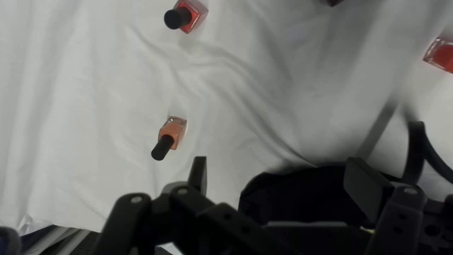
(1) To protect a centred gripper from the red bottle at (439, 53), on which side should a bumper pad go, left or right?
Solution: Right.
(2) Trimming the picture strip by strip from its bottom, does the red bottle at (439, 53) survive longer than the coral nail polish bottle at (172, 131)?
Solution: Yes.
(3) Trimming a strip off just one side edge, which side, left or right, would you crop to cut out the coral nail polish bottle at (172, 131) but keep the red bottle at (439, 53)?
Solution: Left.
(4) Scanning the photo from top to bottom, which of the red bottle at (439, 53) or the coral nail polish bottle at (172, 131) would you reach first?
Solution: The red bottle.
